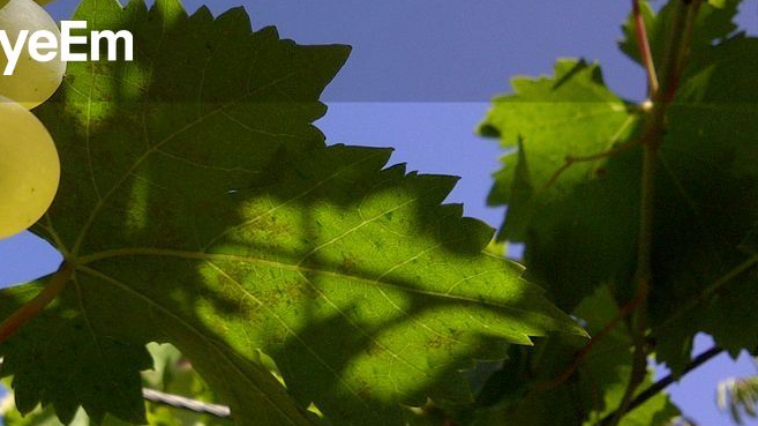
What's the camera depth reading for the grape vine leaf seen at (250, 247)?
0.266 m
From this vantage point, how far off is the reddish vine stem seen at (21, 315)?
0.258 m
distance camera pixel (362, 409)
0.265 m
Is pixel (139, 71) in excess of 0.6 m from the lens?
no
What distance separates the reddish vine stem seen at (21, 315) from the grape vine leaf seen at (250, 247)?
0.034 m
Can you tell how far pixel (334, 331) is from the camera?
0.267 m
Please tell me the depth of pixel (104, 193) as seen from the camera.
0.272 m
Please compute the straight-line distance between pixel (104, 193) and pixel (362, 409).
0.048 m
